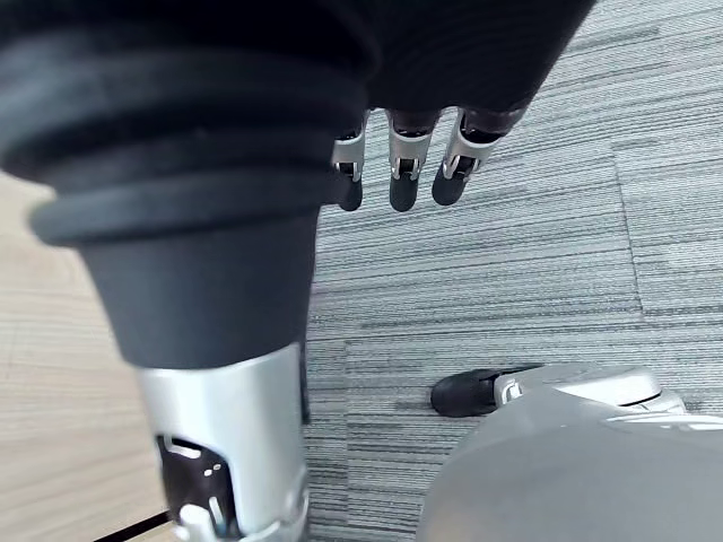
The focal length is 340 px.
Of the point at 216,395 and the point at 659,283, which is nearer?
the point at 216,395

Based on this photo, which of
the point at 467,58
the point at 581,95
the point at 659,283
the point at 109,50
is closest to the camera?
the point at 109,50

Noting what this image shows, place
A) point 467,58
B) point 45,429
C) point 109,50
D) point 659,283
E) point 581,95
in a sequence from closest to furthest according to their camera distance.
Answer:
point 109,50, point 467,58, point 45,429, point 659,283, point 581,95

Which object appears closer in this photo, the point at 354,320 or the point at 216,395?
the point at 216,395

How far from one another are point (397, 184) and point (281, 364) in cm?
13.7

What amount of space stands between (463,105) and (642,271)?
0.623 m

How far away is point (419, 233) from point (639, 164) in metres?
0.381

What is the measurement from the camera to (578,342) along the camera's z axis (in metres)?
0.536

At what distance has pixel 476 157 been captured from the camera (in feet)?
0.474

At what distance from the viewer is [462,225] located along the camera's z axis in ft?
2.098

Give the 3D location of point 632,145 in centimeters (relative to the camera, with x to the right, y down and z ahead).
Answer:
(48.2, -24.1, 57.6)

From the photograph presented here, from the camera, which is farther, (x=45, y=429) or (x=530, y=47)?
(x=45, y=429)

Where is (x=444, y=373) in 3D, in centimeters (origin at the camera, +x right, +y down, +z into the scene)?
(16.1, 15.3, 59.0)

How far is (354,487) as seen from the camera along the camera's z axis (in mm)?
593

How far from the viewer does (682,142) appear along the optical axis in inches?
21.72

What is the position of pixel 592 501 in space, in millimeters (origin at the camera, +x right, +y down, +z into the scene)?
(70, 63, 98)

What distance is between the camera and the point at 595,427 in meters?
0.139

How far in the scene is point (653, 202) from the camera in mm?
547

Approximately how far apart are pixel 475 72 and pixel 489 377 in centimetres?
52.5

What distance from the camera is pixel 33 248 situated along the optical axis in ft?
0.862

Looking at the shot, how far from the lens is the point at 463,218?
2.105ft

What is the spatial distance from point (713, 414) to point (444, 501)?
0.592m

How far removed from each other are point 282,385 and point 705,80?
0.881 meters
